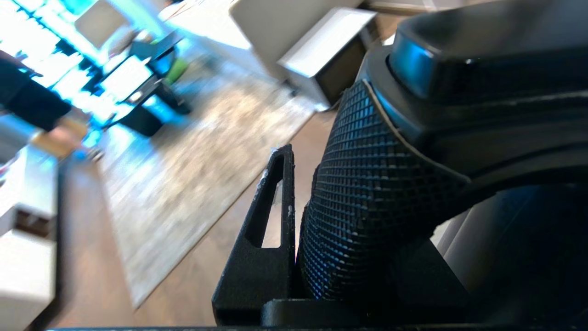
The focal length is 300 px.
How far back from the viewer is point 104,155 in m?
3.151

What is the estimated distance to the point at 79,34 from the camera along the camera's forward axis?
3357 millimetres

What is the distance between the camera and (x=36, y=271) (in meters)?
2.054

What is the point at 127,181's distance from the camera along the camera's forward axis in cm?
258.8

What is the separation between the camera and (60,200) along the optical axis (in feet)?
10.234

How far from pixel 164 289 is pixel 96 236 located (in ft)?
3.632

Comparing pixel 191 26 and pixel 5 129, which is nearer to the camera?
pixel 191 26

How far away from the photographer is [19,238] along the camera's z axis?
2166mm

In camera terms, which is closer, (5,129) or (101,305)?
(101,305)

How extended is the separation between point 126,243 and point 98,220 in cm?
59.5

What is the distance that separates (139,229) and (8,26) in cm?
325.2

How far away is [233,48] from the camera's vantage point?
198.5 centimetres

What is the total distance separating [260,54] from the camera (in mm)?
1684

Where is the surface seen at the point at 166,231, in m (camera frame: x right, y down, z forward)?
(-0.840, 0.405, 1.931)

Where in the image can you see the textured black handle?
(368, 197)

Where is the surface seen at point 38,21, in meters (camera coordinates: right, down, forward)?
(-3.012, -1.731, 3.439)

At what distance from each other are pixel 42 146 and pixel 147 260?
2.336m

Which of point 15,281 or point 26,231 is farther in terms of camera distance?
point 26,231
